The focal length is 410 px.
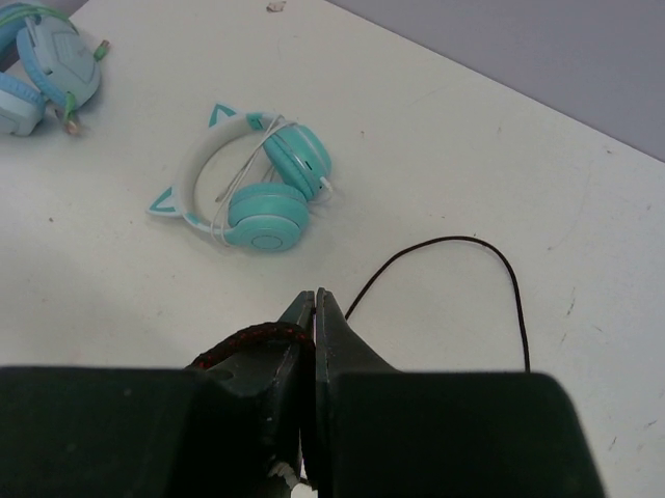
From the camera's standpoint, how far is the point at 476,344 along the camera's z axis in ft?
1.40

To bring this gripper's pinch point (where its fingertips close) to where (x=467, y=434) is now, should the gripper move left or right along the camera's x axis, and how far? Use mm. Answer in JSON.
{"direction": "right", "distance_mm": 17}

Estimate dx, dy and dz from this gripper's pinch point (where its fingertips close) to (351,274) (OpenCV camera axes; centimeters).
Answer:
(2.8, 0.5, 31.2)

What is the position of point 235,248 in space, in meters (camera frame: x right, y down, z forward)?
(-0.115, -0.008, 0.480)

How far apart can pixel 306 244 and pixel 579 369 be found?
319mm

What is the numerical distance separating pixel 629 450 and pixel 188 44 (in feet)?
2.41

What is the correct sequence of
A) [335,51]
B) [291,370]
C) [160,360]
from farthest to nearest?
[335,51] → [160,360] → [291,370]

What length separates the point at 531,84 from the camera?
51.6cm

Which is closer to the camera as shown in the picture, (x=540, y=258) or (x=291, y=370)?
(x=291, y=370)

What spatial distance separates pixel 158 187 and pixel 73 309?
0.577ft

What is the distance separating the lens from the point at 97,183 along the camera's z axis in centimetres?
52.2

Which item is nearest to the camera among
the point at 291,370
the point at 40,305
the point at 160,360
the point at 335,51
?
the point at 291,370

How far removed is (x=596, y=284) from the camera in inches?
17.40

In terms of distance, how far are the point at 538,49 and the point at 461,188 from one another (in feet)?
0.60

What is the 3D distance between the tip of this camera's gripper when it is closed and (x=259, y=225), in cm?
27.5

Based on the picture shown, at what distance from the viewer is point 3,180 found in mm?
532

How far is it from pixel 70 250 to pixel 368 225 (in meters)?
0.36

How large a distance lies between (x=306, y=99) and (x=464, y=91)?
0.696 ft

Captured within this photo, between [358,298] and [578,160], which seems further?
[578,160]

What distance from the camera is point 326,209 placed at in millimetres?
492

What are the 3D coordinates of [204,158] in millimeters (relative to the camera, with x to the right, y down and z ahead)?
(-163, -122, 513)

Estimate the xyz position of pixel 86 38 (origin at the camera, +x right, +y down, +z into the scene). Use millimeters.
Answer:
(-373, -328, 609)

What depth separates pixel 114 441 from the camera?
0.099 feet

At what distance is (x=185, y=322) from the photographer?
17.85 inches

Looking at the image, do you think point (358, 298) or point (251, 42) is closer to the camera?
point (358, 298)

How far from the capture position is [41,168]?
534 mm

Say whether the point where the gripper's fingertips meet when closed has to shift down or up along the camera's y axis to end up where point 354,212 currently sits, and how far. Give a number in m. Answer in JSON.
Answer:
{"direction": "up", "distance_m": 0.068}
